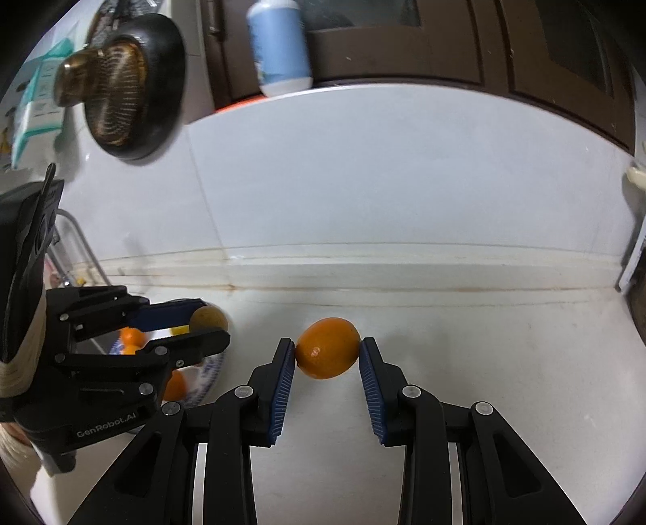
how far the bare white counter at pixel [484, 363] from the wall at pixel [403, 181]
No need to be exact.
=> The distance is about 8 inches.
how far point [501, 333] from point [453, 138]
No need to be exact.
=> The distance is about 9 inches.
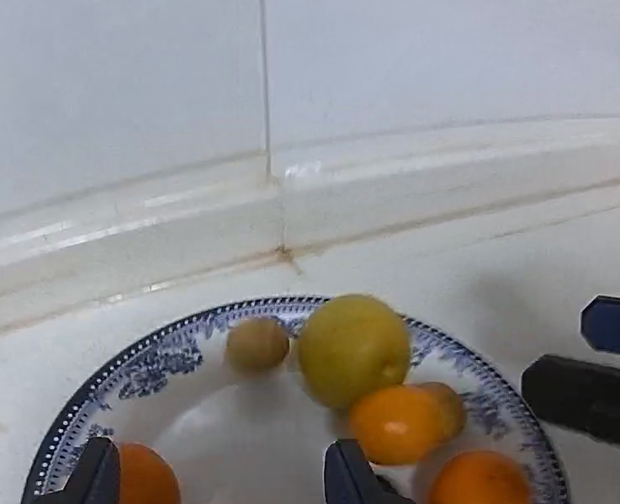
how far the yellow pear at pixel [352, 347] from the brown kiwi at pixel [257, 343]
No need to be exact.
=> The distance is about 2 inches.
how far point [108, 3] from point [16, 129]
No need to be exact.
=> The distance is about 3 inches.
